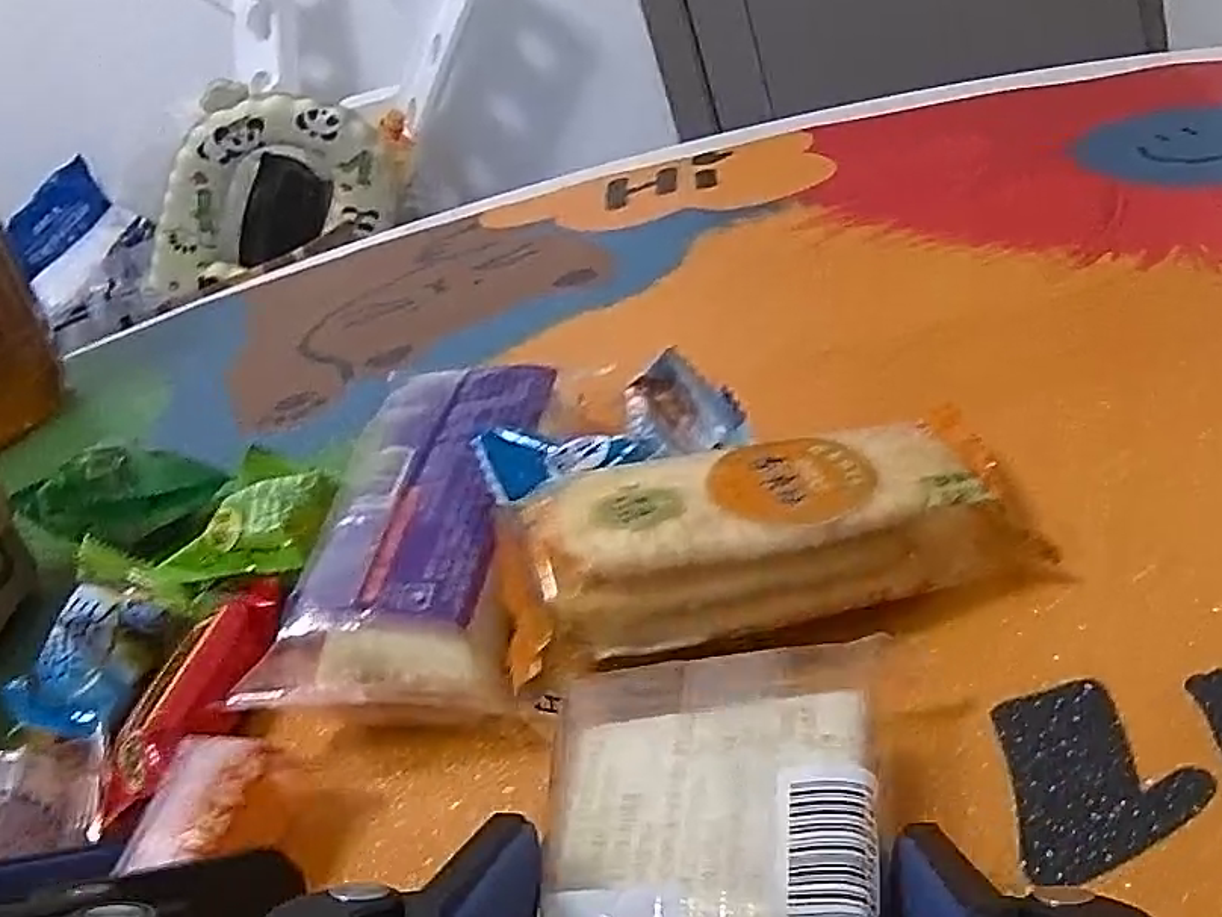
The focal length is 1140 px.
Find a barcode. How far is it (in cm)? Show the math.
Location: (832, 816)
Edges: (782, 865), (877, 865)
Size in the image = 877 - 782 = 95 px
Actual size ≈ 1.1 cm
Depth = focal length * actual size / size in the image = 1140 * 1.1 / 95 = 13.2 cm
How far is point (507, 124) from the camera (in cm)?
177.3
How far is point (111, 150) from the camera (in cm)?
174.6
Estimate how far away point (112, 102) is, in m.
1.688
